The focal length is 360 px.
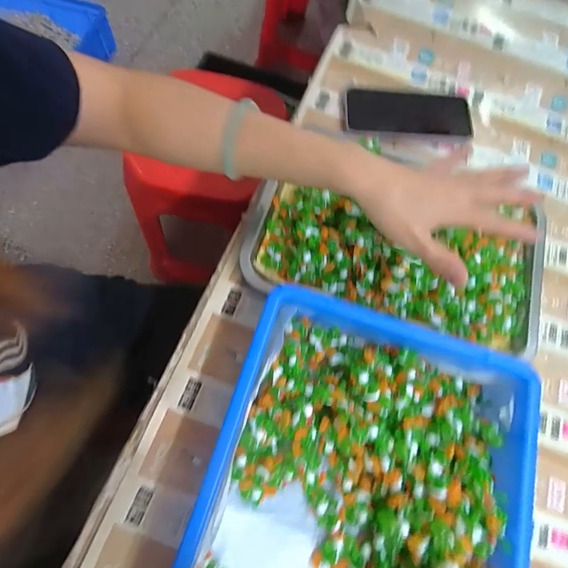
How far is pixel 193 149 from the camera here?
30.3 centimetres

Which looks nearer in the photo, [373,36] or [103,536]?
[103,536]

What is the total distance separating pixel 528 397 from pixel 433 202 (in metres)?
0.188

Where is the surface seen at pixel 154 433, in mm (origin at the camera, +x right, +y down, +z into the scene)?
(-115, 133, 324)

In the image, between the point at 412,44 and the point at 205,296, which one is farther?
the point at 412,44

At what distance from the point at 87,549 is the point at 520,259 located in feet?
1.616

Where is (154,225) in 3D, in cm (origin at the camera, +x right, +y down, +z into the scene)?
(-29.3, -13.3, 81.5)

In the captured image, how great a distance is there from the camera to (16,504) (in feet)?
1.444

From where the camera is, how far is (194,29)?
1737 mm

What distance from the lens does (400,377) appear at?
0.323 m

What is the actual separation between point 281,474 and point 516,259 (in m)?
0.329

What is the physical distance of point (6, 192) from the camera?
42.66 inches

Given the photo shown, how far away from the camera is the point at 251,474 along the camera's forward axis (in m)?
0.306

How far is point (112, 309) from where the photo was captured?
20.51 inches

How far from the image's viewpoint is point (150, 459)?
31.8 centimetres

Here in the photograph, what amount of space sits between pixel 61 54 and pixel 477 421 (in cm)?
42.2

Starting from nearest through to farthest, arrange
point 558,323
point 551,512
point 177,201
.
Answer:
point 551,512 < point 558,323 < point 177,201

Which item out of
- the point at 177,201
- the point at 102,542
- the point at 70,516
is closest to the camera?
the point at 102,542

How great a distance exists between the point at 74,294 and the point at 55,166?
89.9cm

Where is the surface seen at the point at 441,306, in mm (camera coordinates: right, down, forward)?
(158, 23, 359)

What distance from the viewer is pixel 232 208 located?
68.3 centimetres

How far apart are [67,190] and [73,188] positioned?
2.0cm

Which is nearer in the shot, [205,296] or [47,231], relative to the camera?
[205,296]
